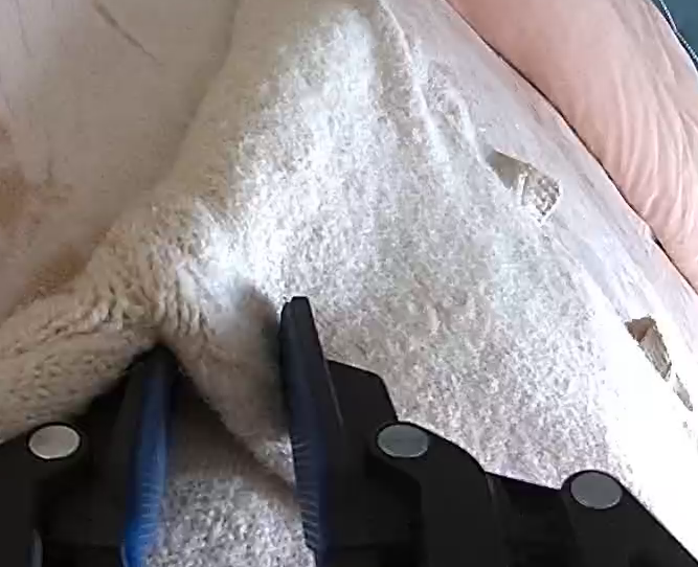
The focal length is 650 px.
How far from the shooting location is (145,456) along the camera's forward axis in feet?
0.26

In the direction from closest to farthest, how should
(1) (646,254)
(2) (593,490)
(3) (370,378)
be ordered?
1. (2) (593,490)
2. (3) (370,378)
3. (1) (646,254)

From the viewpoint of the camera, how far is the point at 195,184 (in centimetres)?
12.6

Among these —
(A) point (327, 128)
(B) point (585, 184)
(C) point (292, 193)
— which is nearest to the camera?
(C) point (292, 193)

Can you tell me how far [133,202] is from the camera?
0.13 meters

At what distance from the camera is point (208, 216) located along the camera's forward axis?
0.12m

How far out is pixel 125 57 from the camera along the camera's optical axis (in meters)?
0.15

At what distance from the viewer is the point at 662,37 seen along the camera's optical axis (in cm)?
113.8

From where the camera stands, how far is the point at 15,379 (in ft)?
0.26

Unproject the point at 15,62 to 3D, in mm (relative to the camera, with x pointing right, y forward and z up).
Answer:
(-69, 115, 45)

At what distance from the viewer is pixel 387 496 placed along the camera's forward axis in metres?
0.08

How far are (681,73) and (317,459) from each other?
1353mm

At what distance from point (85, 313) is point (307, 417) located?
37 mm

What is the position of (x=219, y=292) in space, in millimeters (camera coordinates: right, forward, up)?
(-22, 108, -2)

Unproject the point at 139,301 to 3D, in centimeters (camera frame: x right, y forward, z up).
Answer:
(-3.2, 9.7, -0.3)

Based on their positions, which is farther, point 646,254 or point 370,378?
point 646,254

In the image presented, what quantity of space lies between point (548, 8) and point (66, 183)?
72.4 cm

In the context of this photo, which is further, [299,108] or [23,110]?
[299,108]

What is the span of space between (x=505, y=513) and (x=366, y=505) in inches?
0.73

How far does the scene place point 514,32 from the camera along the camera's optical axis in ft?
2.32

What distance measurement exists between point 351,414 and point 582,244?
0.42 meters

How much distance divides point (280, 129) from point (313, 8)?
0.07 meters

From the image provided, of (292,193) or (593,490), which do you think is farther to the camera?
(292,193)
